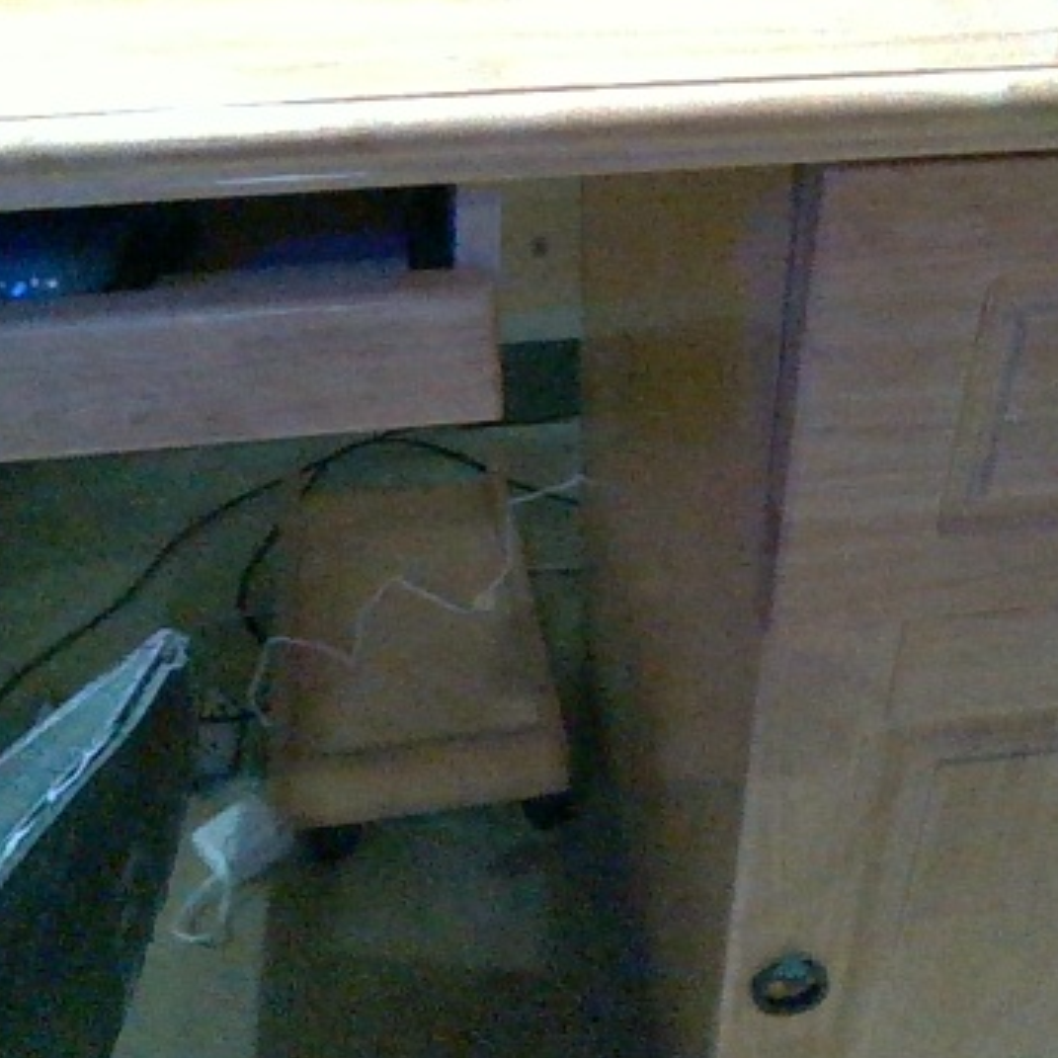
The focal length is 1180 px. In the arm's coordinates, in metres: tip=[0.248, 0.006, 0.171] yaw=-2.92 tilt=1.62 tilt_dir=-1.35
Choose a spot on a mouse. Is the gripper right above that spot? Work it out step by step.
Mouse: at (42, 262)
Where the gripper would land: (663, 865)
Offset right in the image ≈ -0.162 m
Offset up in the image ≈ 0.242 m
Image right, in the arm's axes = (cos(yaw), sin(yaw)) = (cos(-2.92), sin(-2.92)) = (-0.976, -0.220)
Image up, in the arm's axes = (-sin(yaw), cos(yaw)) = (0.220, -0.976)
Move = offset right · image right + offset up · image up = -0.162 · (-0.976, -0.220) + 0.242 · (0.220, -0.976) = (0.211, -0.201) m
New position = tip + move = (0.248, 0.006) + (0.211, -0.201) = (0.459, -0.195) m
Distance to move = √(0.211² + (-0.201)²) = 0.291 m
Lined up (within 0.02 m)? 0.291 ≥ 0.02, so no
